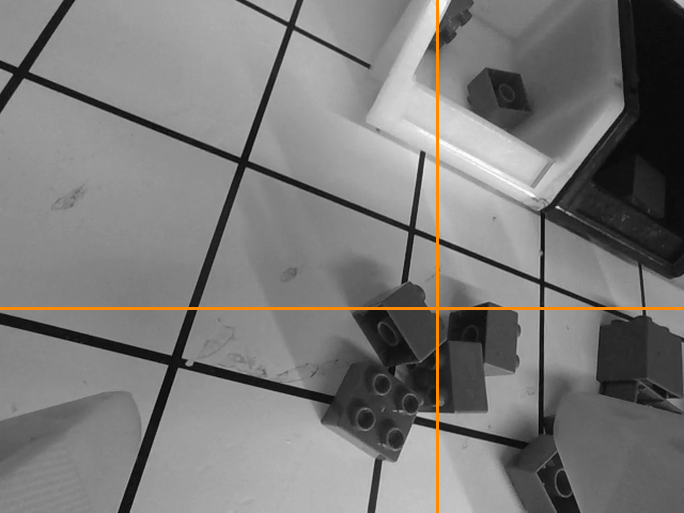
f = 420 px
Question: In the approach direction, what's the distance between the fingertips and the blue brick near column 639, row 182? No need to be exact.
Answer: 22 cm

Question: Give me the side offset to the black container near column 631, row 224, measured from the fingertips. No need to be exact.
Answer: 18 cm right

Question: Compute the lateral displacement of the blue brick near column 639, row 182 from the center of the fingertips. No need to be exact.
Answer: 20 cm right

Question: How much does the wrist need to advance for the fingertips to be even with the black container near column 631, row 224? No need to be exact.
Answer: 18 cm

